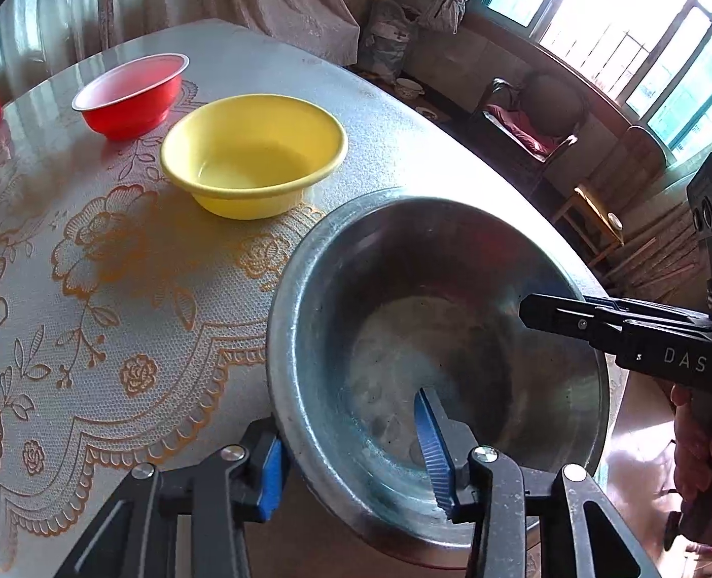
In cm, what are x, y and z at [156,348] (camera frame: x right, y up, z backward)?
(-10.2, -2.9, -13.5)

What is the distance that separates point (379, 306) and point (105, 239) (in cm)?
18.3

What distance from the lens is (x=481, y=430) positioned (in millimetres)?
151

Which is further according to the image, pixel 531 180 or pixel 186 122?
pixel 531 180

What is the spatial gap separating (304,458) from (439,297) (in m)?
0.126

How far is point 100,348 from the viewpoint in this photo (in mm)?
124

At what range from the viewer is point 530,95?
4.755ft

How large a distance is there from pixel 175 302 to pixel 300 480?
0.113 meters

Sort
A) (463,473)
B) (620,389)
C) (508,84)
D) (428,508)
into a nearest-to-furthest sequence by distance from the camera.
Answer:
(463,473) < (428,508) < (620,389) < (508,84)

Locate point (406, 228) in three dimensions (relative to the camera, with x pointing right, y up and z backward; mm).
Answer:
(26, 31, -156)

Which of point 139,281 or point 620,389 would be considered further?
point 620,389

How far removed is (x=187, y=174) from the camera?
16.8 centimetres

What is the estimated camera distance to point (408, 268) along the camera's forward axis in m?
0.169

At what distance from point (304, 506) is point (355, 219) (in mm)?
132

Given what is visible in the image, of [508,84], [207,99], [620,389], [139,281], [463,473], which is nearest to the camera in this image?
[463,473]

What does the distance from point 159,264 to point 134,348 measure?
0.172 ft

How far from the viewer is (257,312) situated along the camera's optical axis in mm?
158

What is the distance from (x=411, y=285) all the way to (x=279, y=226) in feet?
0.293

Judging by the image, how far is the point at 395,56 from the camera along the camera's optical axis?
1885 mm

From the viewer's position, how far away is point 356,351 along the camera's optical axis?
0.510ft

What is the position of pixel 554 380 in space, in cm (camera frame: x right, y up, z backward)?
(11.5, -5.1, -14.8)

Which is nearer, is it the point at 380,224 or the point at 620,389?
the point at 380,224

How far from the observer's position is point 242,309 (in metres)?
0.157
